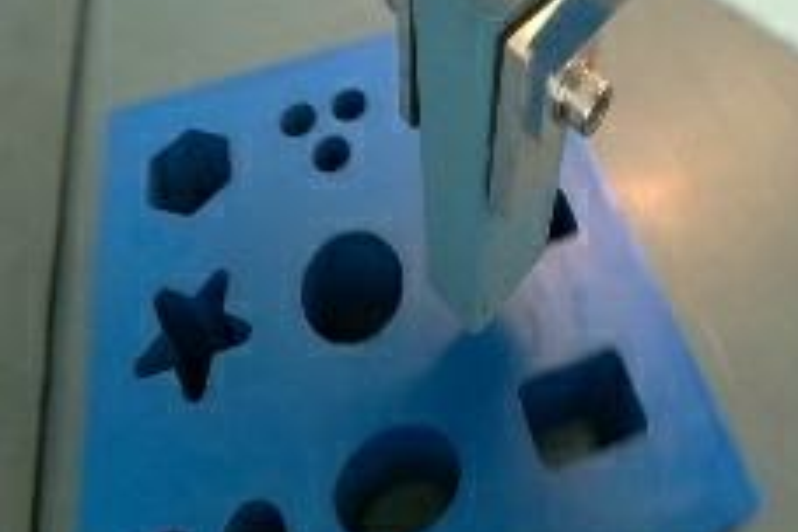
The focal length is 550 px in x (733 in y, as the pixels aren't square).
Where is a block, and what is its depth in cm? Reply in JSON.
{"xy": [302, 470], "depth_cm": 19.6}
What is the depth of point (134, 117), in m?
0.28
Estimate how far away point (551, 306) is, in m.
0.23
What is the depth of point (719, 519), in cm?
18.6
